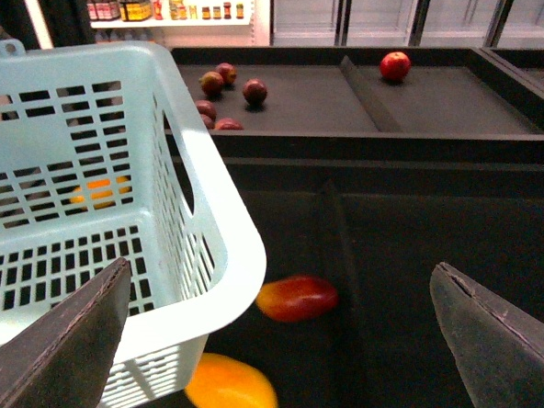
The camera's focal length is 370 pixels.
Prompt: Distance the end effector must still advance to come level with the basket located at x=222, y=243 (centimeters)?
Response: 6.7

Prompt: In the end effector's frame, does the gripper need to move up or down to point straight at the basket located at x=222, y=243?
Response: down

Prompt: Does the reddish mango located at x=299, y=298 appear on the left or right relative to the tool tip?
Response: right

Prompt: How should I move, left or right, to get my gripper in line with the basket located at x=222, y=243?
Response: left

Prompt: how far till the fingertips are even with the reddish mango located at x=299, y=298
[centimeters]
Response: 28.4

